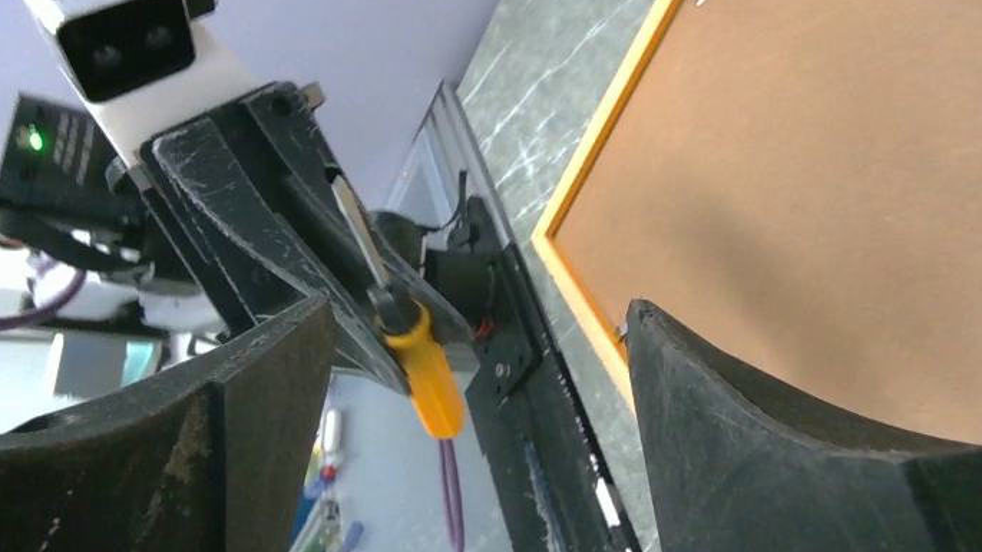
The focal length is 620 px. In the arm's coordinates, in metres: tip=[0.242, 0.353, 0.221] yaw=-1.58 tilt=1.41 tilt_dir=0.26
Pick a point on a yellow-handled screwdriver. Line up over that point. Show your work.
Yellow-handled screwdriver: pixel (404, 323)
Going straight down, the gripper lands at: (918, 376)
Gap right in the image: about -0.062 m
Gap up in the image: about 0.010 m
Image right, in the arm's axes = (cos(yaw), sin(yaw)) = (cos(-1.58), sin(-1.58)) = (-0.009, -1.000)
Image up, in the arm's axes = (-sin(yaw), cos(yaw)) = (1.000, -0.009)
Move = gap right * image right + gap up * image up = -0.062 * (-0.009, -1.000) + 0.010 * (1.000, -0.009) = (0.011, 0.062) m
Target = tip + move = (0.242, 0.353) + (0.011, 0.062) = (0.253, 0.415) m
Distance to move = sqrt(0.011^2 + 0.062^2) = 0.063 m
Lined up before the move (within 0.02 m)? 0.063 >= 0.02, so no
